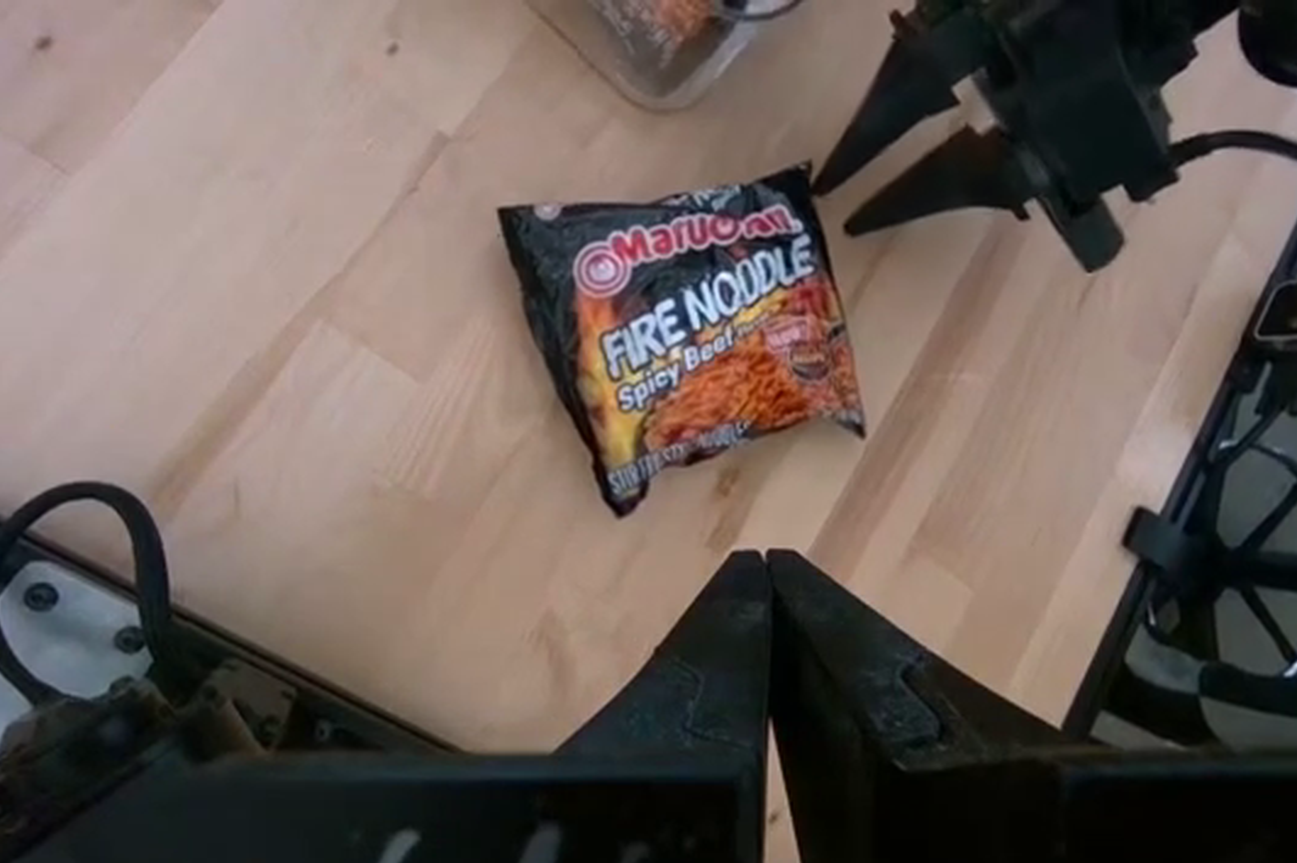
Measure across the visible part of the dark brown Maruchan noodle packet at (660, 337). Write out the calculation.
Physical size ≈ 12.9 cm
Opposite edges: (547, 365), (836, 295)
Size in pixels = √((836 − 547)² + (365 − 295)²) = 297 px
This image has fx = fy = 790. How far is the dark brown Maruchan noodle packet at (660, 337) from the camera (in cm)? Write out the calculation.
Depth = focal length × physical size ÷ size in pixels = 790 × 12.9 ÷ 297 = 34.3 cm
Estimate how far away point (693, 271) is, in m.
0.327
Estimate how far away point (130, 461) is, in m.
0.286
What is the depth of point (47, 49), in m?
0.277
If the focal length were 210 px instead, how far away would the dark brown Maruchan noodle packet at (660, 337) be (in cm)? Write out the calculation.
Depth = focal length × physical size ÷ size in pixels = 210 × 12.9 ÷ 297 = 9.1 cm
